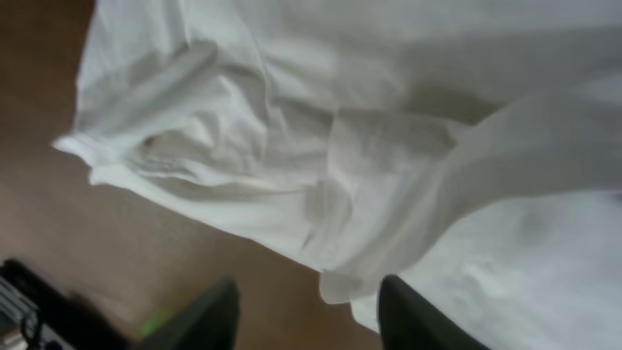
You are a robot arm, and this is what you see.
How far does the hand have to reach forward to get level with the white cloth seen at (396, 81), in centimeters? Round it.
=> Roughly 8 cm.
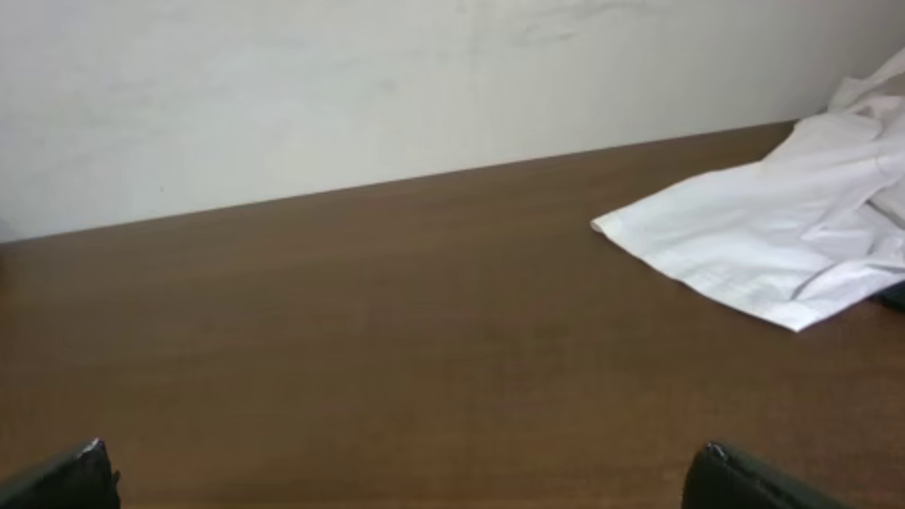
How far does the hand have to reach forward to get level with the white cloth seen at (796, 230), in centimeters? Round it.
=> Roughly 31 cm.
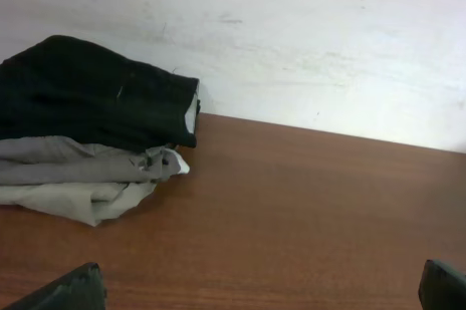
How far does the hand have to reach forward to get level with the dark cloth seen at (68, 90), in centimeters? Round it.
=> Roughly 31 cm.
